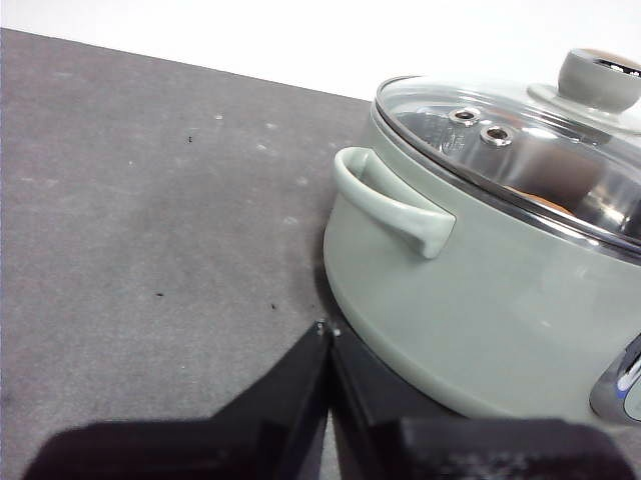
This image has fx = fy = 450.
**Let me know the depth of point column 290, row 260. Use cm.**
35.2

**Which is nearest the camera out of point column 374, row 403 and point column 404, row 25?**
point column 374, row 403

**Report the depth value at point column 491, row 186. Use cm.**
19.8

